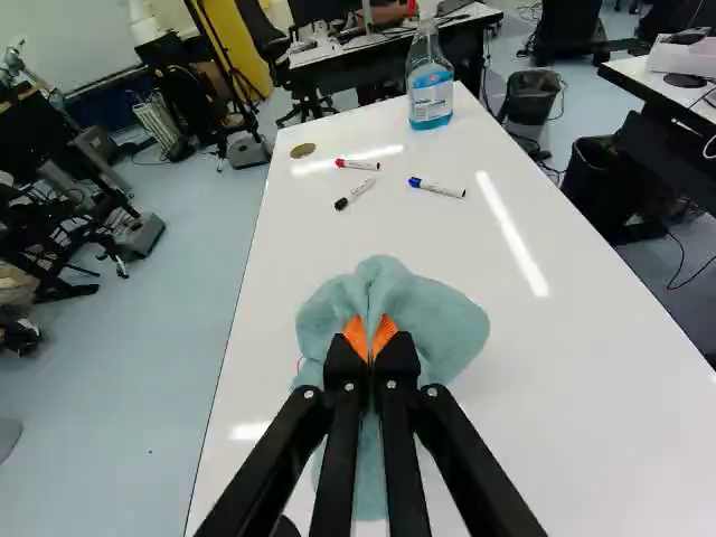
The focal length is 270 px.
Query: Say how far point 199,192 is from point 548,501. Report lengths in feet.
Result: 9.5 ft.
Query: Work out how far point 619,107 is from the camera's viewpoint. Report lengths in feet.
Result: 6.4 ft.
Query: Which one is less deep in the scene, point 446,168 or point 170,186?
Result: Point 446,168.
